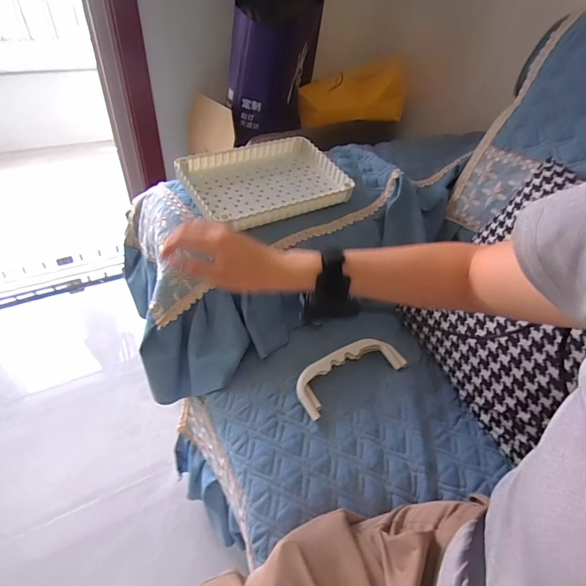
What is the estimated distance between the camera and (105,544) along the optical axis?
770 mm

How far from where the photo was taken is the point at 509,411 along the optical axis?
1.817ft

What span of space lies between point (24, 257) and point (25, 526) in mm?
1805

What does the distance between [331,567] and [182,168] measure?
2.087 ft

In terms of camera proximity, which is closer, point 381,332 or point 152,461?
point 381,332

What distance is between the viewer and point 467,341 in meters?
0.603

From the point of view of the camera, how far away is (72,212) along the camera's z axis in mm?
2247

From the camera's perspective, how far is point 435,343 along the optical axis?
66.3 cm

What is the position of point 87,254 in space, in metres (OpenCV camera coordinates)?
(-1.173, -0.221, 2.214)

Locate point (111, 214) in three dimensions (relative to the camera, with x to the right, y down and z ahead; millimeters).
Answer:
(-1045, -452, 2227)

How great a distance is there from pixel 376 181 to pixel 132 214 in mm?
505

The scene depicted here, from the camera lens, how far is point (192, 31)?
103.3cm

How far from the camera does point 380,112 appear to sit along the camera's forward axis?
3.395 ft

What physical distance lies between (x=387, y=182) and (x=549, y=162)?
10.66 inches

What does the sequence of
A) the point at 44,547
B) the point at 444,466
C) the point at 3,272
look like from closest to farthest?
the point at 444,466
the point at 44,547
the point at 3,272

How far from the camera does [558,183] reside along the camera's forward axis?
0.588 meters

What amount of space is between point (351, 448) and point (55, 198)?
93.40 inches

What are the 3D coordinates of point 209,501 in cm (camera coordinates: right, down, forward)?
(-15.2, 38.2, 70.9)

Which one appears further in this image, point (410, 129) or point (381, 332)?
point (410, 129)

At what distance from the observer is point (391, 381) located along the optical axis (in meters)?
0.638

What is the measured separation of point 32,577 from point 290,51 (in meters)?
1.283

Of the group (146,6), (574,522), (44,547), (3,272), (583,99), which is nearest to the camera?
(574,522)

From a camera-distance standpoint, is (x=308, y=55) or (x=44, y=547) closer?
(x=44, y=547)
